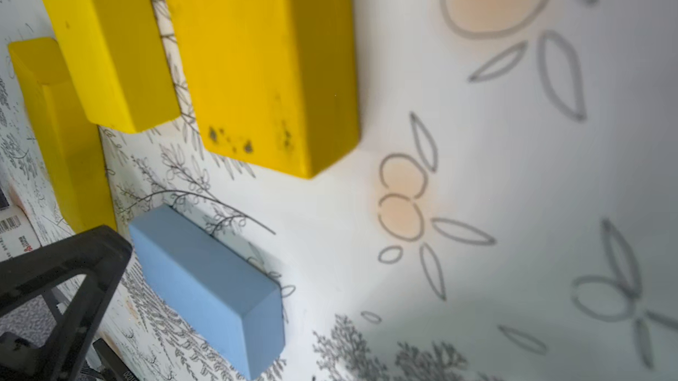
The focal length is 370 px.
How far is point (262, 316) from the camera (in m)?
0.10
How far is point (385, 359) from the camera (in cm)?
9.0
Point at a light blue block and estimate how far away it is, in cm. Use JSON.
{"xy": [218, 292], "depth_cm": 10.5}
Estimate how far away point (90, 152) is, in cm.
15.5
